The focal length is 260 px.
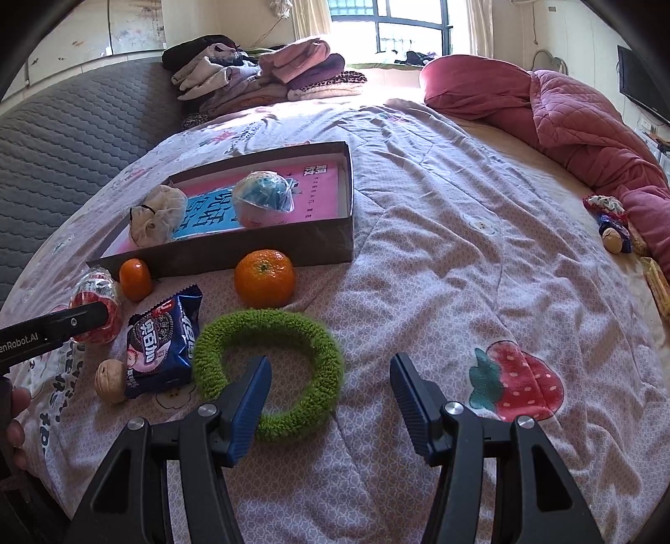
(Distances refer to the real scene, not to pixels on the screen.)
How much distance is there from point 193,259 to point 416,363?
184mm

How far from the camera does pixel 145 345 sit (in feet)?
0.410

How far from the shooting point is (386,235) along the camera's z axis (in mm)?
205

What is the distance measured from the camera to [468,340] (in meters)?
0.128

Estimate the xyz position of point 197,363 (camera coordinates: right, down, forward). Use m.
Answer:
(-0.066, 0.035, 0.110)

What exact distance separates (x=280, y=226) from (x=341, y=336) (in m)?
0.086

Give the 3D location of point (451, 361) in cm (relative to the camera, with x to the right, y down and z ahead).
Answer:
(6.3, 3.6, 12.3)

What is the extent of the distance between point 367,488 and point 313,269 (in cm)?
14.8

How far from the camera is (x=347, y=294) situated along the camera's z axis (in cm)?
16.5

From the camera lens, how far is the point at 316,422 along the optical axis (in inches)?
4.06

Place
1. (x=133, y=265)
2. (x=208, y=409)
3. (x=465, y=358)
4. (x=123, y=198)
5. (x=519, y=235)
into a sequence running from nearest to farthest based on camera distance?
(x=208, y=409)
(x=465, y=358)
(x=133, y=265)
(x=519, y=235)
(x=123, y=198)

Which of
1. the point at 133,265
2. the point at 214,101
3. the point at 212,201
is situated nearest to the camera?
the point at 133,265

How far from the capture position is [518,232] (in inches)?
7.77

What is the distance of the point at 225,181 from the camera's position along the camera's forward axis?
337mm

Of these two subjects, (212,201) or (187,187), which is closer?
(212,201)

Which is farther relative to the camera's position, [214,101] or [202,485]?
[214,101]

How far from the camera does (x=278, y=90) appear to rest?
960 mm

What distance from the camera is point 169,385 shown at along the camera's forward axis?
12.3cm

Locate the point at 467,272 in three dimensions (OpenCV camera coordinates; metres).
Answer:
(0.101, -0.015, 0.174)

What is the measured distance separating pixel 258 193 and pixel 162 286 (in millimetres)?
119

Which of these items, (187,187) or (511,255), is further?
(187,187)

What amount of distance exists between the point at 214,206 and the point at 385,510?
33.0 centimetres

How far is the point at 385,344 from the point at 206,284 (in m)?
0.141
